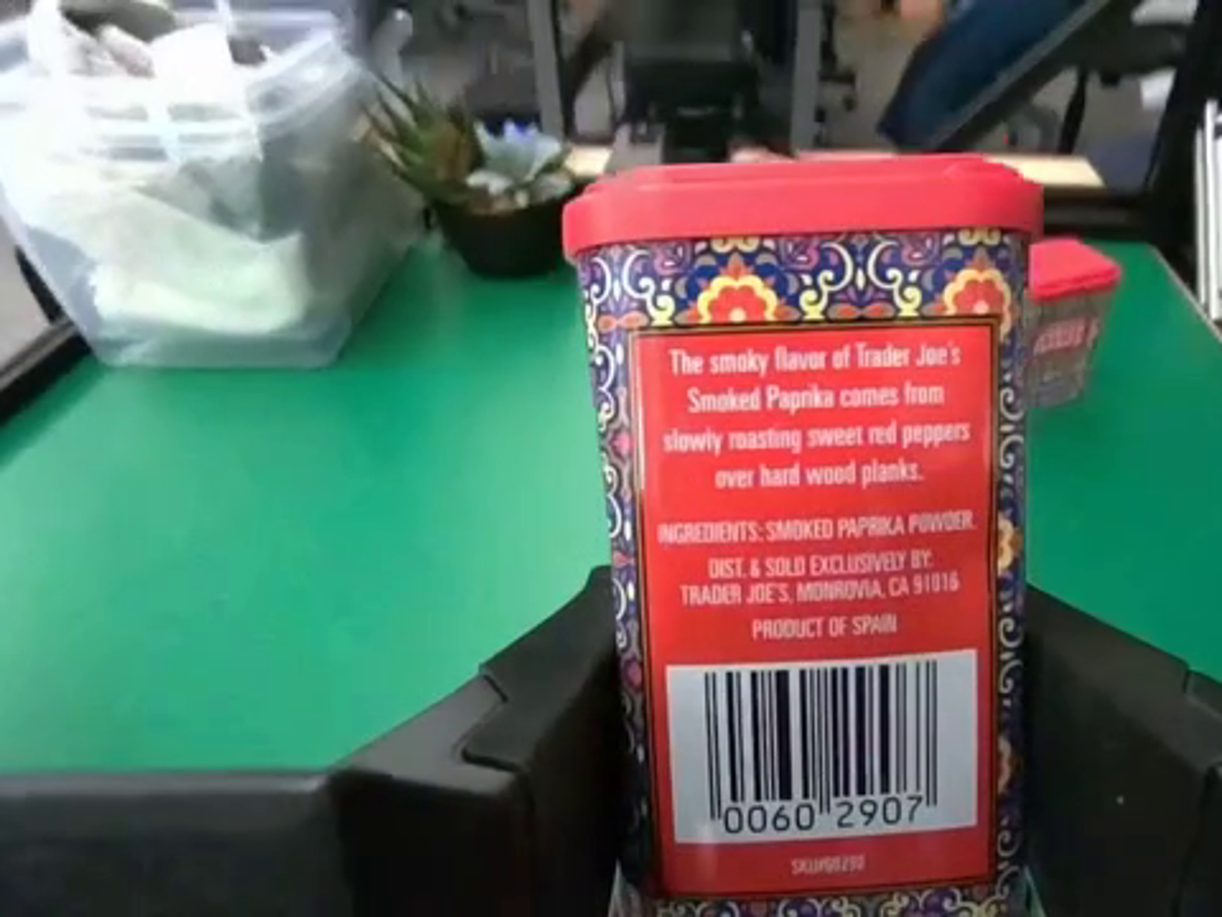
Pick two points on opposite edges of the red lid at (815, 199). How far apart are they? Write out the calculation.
Actual span ≈ 4.4 cm
Opposite edges: (567, 212), (1040, 188)
Span in the image = √((1040 − 567)² + (212 − 188)²) = 474 px
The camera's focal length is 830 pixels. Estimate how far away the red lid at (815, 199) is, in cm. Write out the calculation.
Depth = focal length × actual span ÷ span in the image = 830 × 4.4 ÷ 474 = 7.7 cm
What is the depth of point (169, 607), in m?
0.366
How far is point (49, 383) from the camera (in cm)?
49.8
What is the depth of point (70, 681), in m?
0.336
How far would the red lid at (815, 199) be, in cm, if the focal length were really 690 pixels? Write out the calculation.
Depth = focal length × actual span ÷ span in the image = 690 × 4.4 ÷ 474 = 6.4 cm
